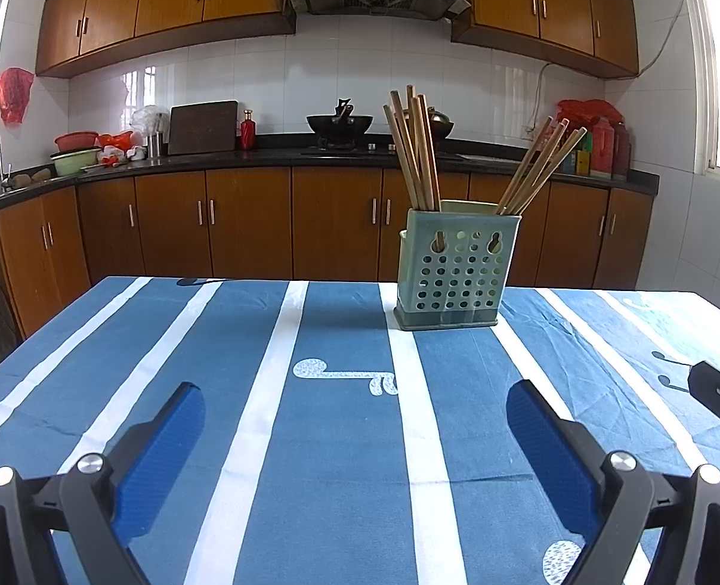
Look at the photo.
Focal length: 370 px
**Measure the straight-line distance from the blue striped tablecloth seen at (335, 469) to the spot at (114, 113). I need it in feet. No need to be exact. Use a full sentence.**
The vector from the blue striped tablecloth seen at (335, 469) to the spot at (114, 113) has a length of 8 ft.

